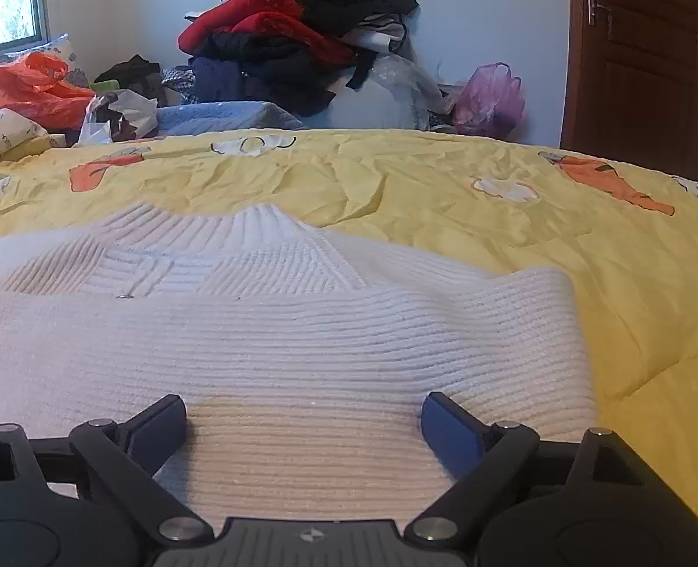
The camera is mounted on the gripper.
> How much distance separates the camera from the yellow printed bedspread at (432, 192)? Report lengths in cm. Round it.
around 29cm
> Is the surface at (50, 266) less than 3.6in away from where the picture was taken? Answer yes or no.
no
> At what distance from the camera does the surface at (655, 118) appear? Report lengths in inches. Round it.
around 56in
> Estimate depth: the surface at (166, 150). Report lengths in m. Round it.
around 0.44m
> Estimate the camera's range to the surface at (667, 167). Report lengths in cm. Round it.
around 149cm
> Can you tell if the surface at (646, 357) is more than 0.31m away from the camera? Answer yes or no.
no
